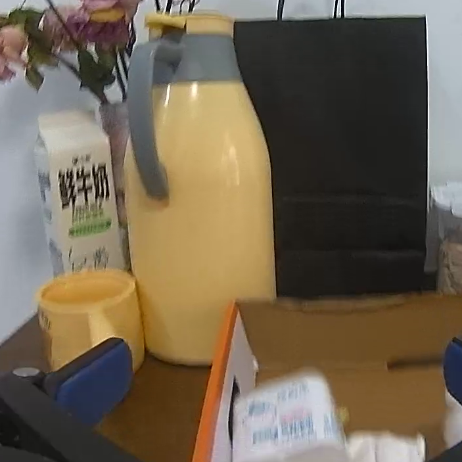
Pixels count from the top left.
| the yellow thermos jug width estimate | 13.3 centimeters. |
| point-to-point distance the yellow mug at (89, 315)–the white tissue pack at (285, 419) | 19.7 centimeters. |
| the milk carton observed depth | 49.3 centimeters. |
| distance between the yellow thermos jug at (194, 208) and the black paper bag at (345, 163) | 20.2 centimeters. |
